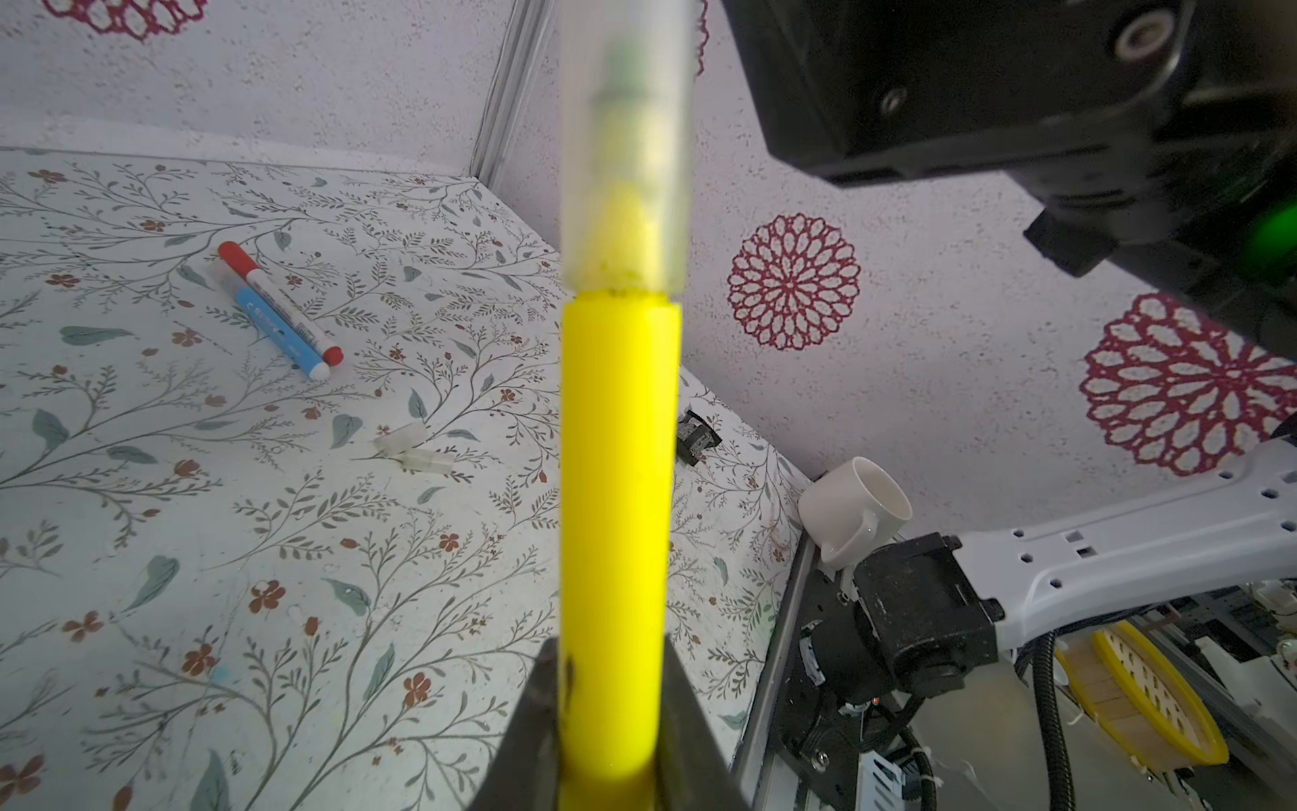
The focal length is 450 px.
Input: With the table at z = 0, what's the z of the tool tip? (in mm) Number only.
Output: 214
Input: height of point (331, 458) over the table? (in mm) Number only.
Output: 0
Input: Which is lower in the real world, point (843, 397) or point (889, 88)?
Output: point (843, 397)
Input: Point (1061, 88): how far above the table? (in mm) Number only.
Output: 328
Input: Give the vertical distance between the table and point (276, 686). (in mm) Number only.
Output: 0
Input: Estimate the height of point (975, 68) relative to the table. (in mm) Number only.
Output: 326
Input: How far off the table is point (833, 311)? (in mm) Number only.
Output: 171
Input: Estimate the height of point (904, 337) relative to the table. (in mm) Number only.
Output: 198
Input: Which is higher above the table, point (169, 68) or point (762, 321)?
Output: point (762, 321)
